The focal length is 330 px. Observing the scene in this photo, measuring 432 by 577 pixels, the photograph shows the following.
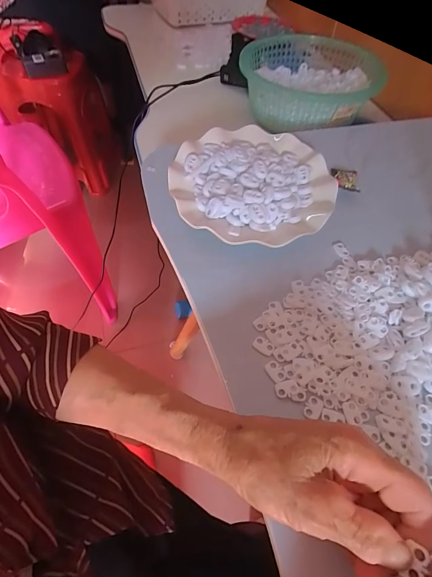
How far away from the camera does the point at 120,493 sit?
0.310 meters

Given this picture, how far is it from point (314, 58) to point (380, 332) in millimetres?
536

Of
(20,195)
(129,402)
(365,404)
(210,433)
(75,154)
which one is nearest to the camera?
(210,433)

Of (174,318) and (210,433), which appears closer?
(210,433)

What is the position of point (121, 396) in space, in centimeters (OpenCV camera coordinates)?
(-6.8, 7.7, 23.6)

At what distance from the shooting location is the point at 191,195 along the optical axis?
0.355 m

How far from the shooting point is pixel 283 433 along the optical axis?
187mm

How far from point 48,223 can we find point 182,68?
17.36 inches

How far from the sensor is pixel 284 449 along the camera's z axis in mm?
181

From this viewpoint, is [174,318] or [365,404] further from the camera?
[174,318]

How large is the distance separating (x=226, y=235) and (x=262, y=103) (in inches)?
12.71

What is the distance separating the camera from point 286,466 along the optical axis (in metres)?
0.175

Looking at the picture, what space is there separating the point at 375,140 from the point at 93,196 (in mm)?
1250

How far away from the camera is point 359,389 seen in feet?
0.865

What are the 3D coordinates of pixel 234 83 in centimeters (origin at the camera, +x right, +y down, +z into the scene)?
(3.5, -38.8, 62.3)

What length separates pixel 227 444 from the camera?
0.631 feet

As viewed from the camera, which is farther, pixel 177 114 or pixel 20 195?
pixel 177 114

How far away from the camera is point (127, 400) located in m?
0.235

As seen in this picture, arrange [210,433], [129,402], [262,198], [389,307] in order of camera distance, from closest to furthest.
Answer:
[210,433] < [129,402] < [389,307] < [262,198]

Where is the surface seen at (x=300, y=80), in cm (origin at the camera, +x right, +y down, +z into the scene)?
(15.1, -37.4, 59.3)

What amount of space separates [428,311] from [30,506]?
0.373m

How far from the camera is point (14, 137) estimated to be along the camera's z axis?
970mm

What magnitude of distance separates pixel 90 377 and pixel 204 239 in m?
0.241
